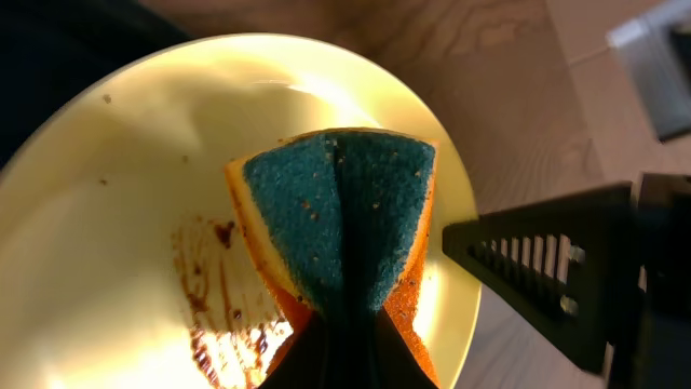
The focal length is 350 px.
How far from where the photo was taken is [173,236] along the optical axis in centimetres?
11.6

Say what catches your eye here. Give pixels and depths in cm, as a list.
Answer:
- yellow plate (109, 184): 10.6 cm
- folded sponge (340, 211): 7.4 cm

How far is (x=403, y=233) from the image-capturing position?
75 mm

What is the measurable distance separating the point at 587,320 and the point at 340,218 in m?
0.104

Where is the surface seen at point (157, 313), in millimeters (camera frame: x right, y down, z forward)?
(-62, 39, 113)

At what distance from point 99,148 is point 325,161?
7.3 cm

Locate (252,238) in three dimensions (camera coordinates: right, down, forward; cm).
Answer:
(-2.4, 1.1, 8.8)

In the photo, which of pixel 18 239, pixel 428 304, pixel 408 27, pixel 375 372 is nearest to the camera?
pixel 375 372

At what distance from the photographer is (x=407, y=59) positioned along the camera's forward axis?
0.248 meters

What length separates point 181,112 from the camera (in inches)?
4.53

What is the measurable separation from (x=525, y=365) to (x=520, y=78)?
11.67 inches

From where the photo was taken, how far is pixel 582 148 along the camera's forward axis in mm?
505

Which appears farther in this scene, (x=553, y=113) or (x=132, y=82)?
(x=553, y=113)

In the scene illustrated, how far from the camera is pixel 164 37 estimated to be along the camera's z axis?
14.4cm

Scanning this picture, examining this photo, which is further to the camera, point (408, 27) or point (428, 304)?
point (408, 27)

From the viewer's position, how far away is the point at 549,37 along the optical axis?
491mm

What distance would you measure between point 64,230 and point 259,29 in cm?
12.8

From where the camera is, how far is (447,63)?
285mm
